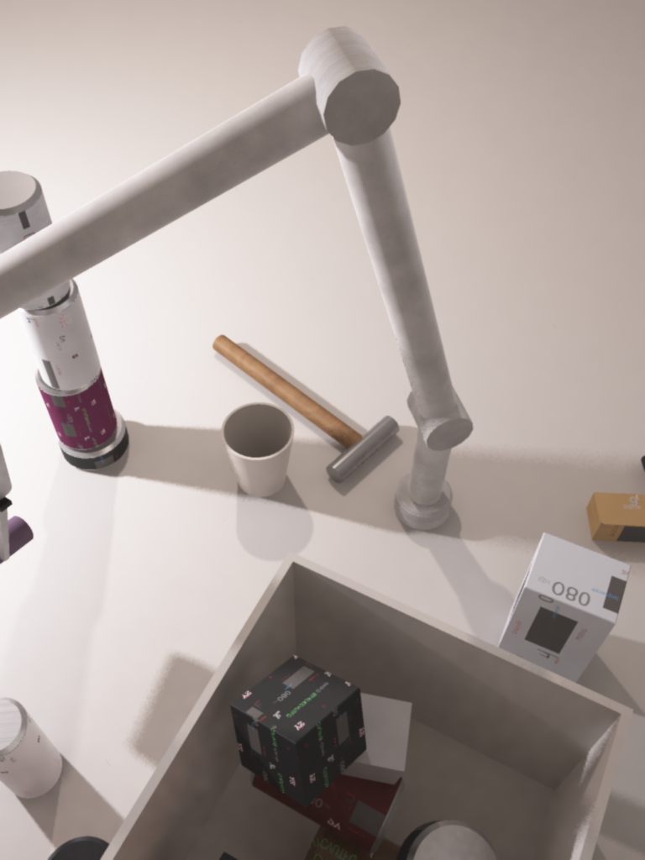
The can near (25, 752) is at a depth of seven hundred sixteen millimetres.
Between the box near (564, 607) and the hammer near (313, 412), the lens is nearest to the box.
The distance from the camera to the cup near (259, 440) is one thousand eighteen millimetres.
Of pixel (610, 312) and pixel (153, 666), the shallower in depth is pixel (153, 666).
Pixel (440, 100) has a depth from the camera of one thousand five hundred sixty-six millimetres.
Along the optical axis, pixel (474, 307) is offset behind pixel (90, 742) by three hundred ninety-one millimetres.
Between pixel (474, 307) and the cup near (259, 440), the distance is four hundred eleven millimetres.
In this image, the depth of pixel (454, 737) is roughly eight hundred twenty-four millimetres.
